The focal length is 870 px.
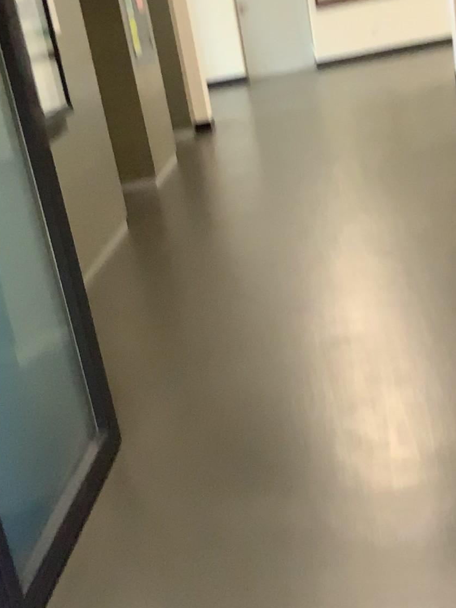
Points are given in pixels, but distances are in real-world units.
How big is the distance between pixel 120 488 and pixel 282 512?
53 cm

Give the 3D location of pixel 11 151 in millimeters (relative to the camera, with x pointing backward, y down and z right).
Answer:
(-2364, -419, -596)

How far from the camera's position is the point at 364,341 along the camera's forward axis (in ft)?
10.7

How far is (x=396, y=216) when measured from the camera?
4.69m

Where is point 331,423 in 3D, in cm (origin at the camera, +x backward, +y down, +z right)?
(-274, 37, 33)

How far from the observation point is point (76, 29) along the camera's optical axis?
4.85 meters

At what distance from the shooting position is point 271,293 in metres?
3.92

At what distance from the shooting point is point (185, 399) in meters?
3.09

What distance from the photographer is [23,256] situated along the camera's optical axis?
7.80 ft

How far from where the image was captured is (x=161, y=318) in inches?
154

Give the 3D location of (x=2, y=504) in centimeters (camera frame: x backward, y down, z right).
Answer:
(-210, 48, -54)

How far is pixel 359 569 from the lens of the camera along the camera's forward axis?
6.79 feet

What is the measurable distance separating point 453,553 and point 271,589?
439 millimetres

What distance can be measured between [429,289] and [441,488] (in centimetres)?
144

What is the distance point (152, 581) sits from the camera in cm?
216
